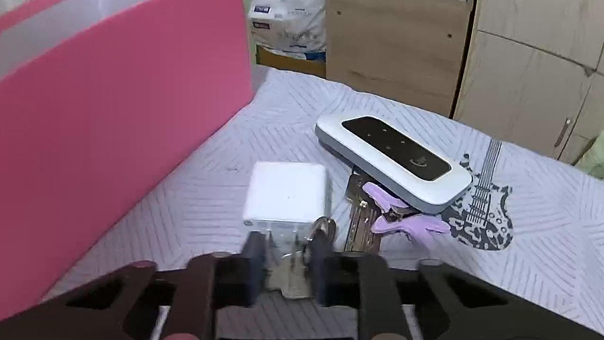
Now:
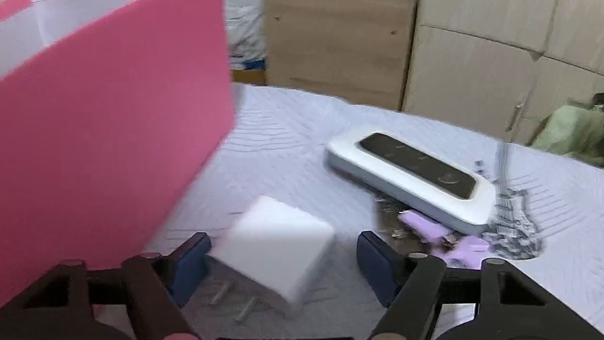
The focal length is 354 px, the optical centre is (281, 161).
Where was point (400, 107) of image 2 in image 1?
[452, 111]
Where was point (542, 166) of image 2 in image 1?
[537, 168]
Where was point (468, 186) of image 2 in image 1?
[439, 171]
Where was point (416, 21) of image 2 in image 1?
[472, 26]
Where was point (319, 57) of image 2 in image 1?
[376, 54]
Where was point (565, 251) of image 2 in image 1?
[537, 251]
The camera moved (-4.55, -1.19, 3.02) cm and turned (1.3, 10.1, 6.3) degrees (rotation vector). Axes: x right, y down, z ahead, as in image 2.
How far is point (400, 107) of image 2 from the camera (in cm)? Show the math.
Same point in image 1: (452, 111)
Lens distortion: too large to triangulate
Estimated depth ≈ 109.3 cm
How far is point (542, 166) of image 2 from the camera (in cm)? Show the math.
Same point in image 1: (537, 168)
Lens distortion: too large to triangulate
Estimated depth ≈ 20.9 cm
